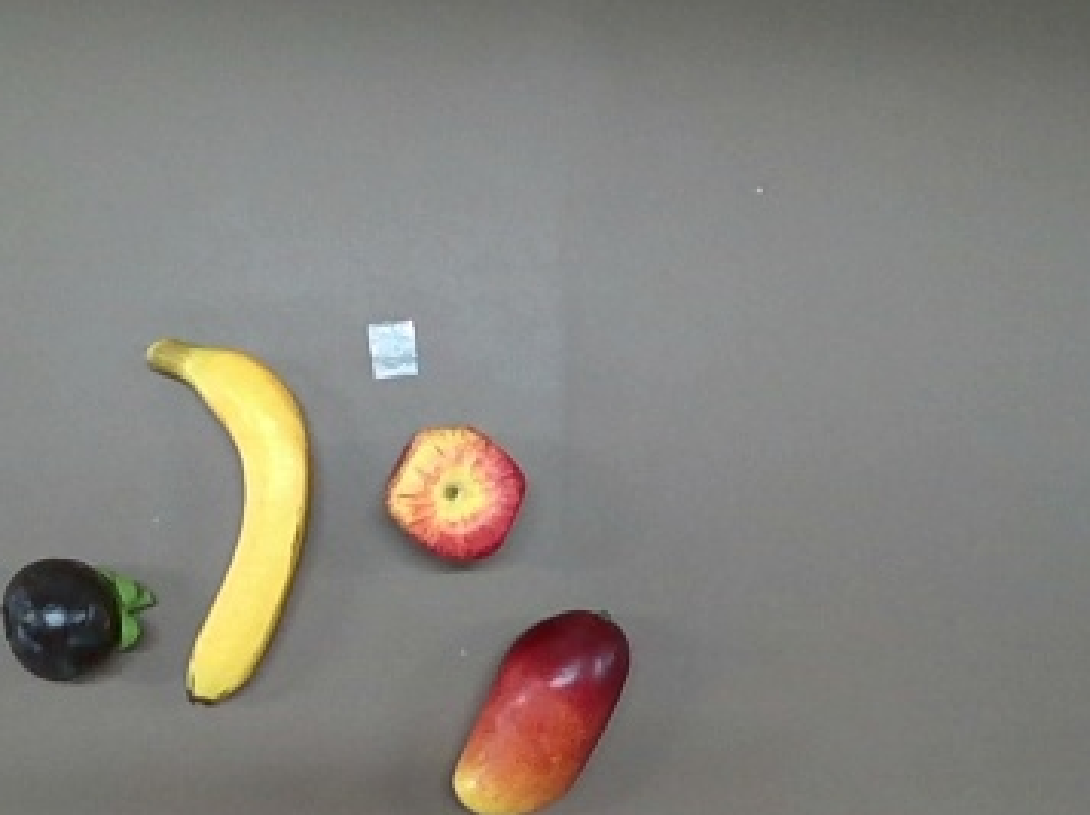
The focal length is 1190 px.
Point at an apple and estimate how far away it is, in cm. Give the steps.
Position in the image: (456, 486)
Edges: (396, 462), (514, 521)
Span in pixels = √((514 − 396)² + (521 − 462)²) = 132 px
True span ≈ 6.5 cm
Distance = focal length × true span / span in pixels = 1190 × 6.5 / 132 = 58.6 cm
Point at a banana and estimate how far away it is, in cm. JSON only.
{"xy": [245, 395], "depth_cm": 60.7}
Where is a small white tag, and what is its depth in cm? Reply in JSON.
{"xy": [395, 349], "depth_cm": 63.8}
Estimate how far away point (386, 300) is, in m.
0.636
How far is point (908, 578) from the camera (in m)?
0.658
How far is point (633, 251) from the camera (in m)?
0.640
